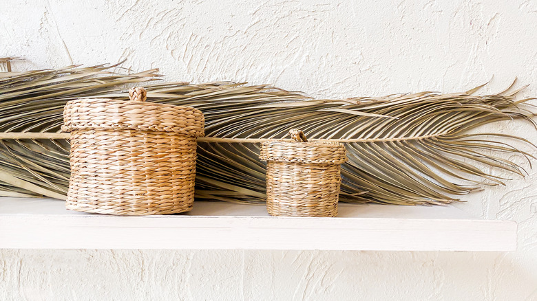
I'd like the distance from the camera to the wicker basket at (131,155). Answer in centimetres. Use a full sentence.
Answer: The wicker basket at (131,155) sits 52 centimeters from the camera.
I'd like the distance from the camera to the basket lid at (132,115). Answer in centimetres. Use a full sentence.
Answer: The basket lid at (132,115) sits 51 centimeters from the camera.
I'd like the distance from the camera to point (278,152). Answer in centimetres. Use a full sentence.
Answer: Point (278,152) sits 55 centimeters from the camera.
